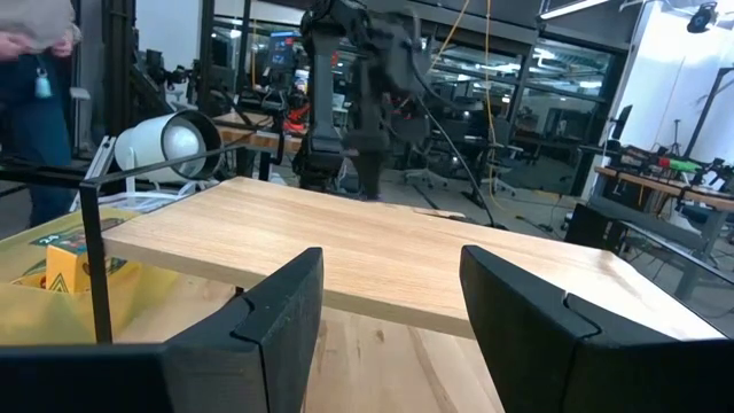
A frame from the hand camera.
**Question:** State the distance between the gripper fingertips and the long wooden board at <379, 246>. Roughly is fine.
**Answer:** Approx. 19 centimetres

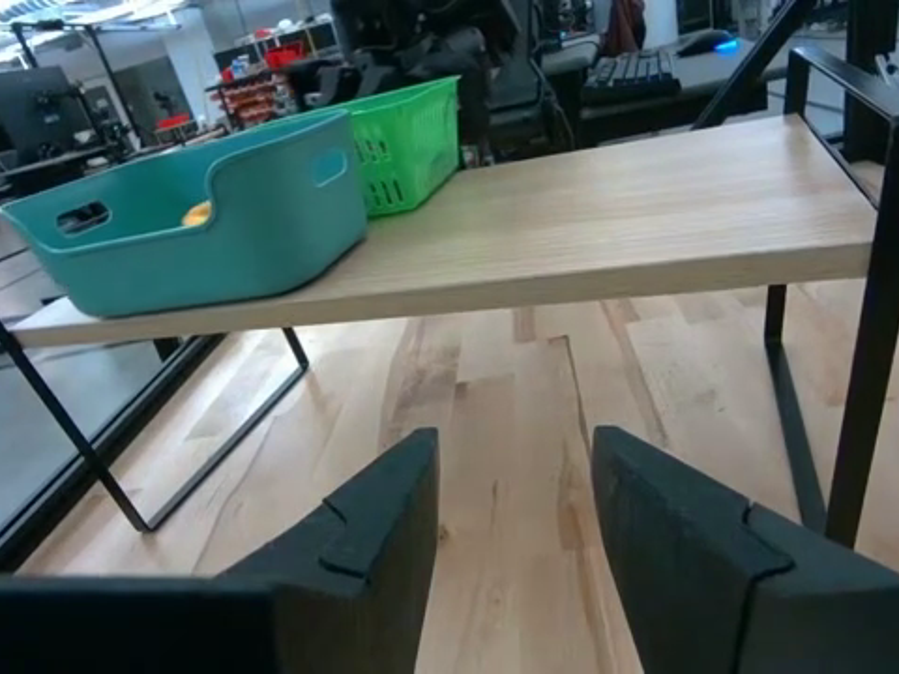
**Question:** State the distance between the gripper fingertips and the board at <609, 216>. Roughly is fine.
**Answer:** Approx. 16 centimetres

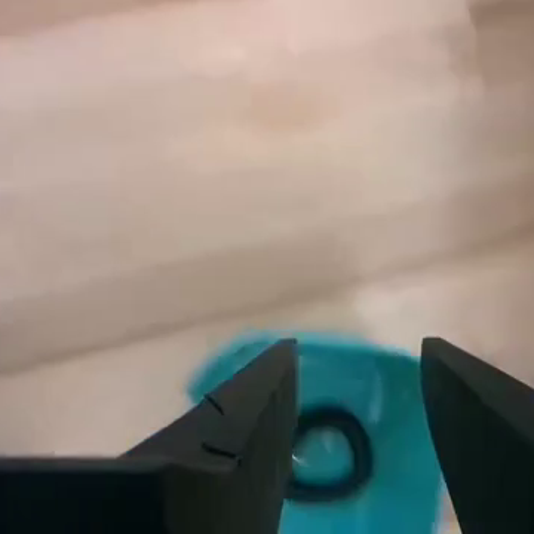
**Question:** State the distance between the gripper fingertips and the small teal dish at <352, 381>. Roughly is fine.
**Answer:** Approx. 13 centimetres

